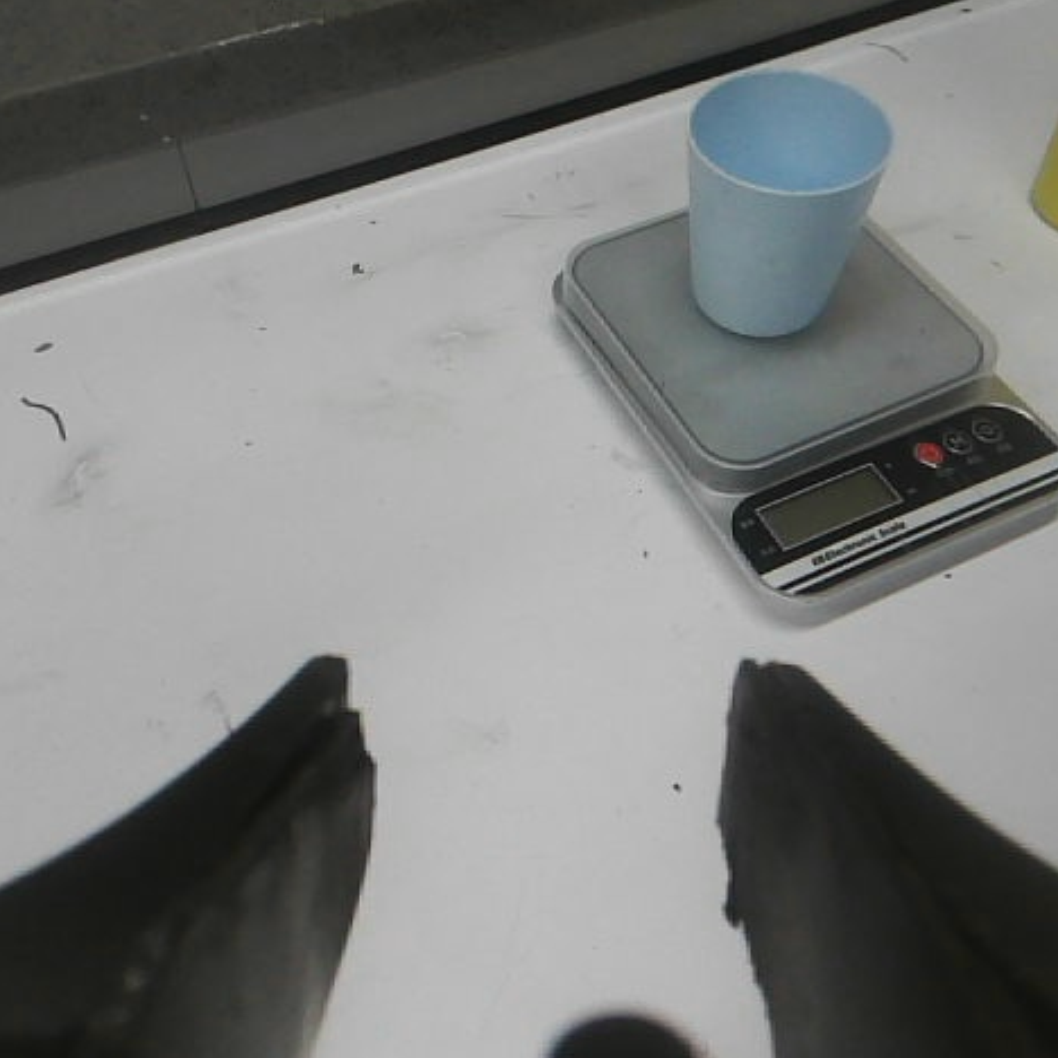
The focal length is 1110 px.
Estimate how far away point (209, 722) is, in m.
0.394
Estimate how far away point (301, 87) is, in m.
0.525
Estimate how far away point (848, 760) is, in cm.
9.5
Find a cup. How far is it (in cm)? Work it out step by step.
Position in the image: (790, 148)
Endpoints: (790, 71), (790, 333)
Apparent size = 333 - 71 = 262 px
Actual size ≈ 10.0 cm
Distance = focal length * actual size / apparent size = 1110 * 10.0 / 262 = 42.4 cm
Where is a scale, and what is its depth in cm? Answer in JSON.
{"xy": [855, 453], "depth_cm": 43.9}
